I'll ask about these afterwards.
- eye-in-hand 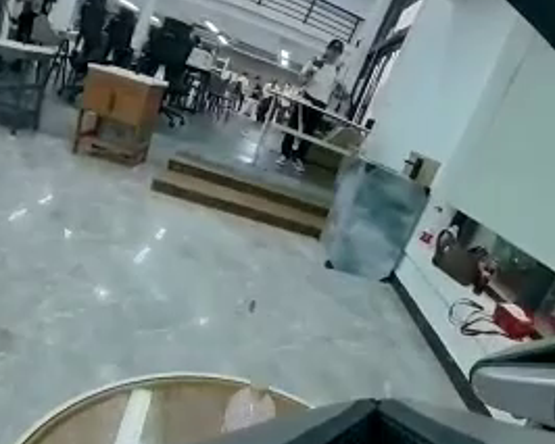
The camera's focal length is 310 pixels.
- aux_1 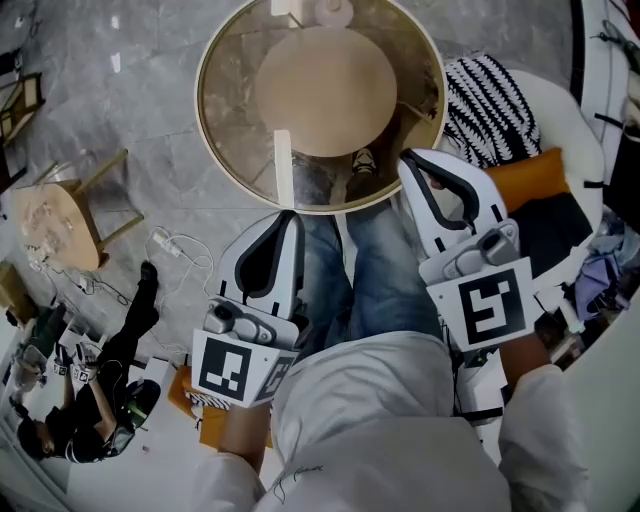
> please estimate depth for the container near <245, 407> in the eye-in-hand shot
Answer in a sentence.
That's 0.46 m.
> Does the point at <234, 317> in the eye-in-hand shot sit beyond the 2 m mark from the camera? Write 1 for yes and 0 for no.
0
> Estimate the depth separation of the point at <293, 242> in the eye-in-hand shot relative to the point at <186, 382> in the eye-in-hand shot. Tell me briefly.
Just about 1.90 m.
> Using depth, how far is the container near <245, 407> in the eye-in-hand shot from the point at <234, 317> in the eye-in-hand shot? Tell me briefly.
Close to 0.99 m.
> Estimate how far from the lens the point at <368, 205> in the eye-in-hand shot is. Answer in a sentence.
The camera is 2.04 m from the point at <368, 205> in the eye-in-hand shot.
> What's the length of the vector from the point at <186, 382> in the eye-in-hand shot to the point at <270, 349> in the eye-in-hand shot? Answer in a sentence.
It's about 0.80 m.
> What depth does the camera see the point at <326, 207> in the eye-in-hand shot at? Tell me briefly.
About 2.92 m.
